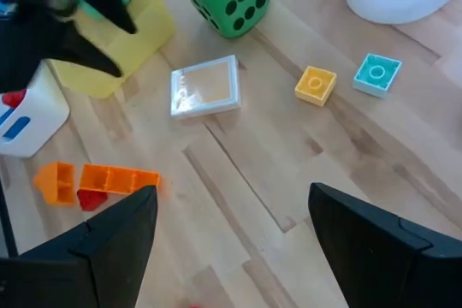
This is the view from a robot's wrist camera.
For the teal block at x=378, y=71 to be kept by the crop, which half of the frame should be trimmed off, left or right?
left
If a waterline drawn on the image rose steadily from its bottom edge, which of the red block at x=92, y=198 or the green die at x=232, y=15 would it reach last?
the green die
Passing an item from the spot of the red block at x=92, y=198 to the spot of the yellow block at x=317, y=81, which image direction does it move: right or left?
right
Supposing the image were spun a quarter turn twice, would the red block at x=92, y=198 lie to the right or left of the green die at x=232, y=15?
right
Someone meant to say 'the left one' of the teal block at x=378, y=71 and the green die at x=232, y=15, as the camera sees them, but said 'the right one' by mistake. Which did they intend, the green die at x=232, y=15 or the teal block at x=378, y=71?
the green die
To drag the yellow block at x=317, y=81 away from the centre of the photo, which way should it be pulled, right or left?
right
